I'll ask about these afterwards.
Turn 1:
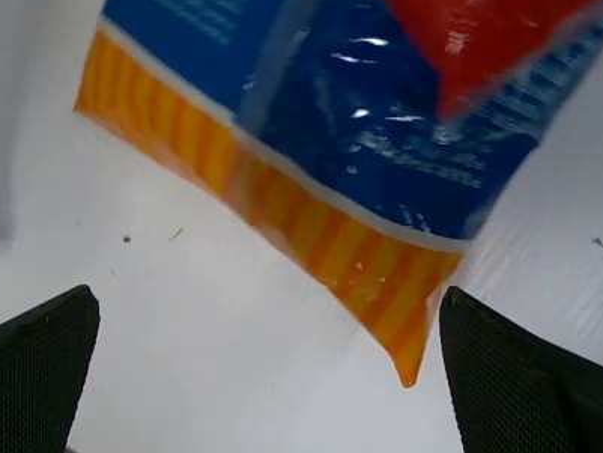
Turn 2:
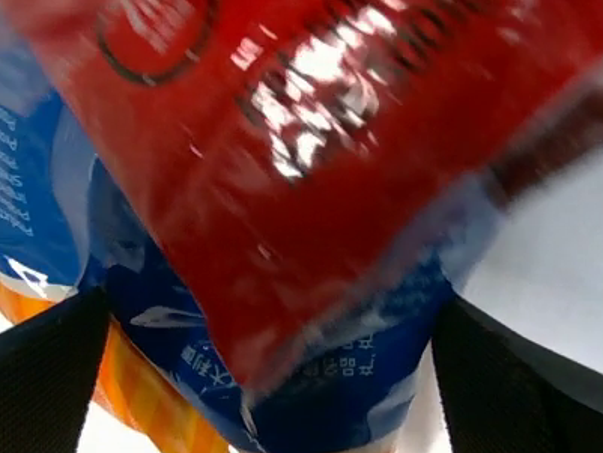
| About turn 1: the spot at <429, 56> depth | 146 millimetres. |
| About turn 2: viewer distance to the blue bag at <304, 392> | 121 millimetres. |
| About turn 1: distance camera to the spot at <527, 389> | 98 millimetres. |
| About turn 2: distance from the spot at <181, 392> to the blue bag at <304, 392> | 30 millimetres. |
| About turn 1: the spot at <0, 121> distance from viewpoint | 299 millimetres. |
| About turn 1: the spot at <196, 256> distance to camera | 287 millimetres. |
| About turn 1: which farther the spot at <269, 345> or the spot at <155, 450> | The spot at <155, 450>. |
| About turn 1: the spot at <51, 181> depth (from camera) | 301 millimetres. |
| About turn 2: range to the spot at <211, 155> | 99 millimetres. |
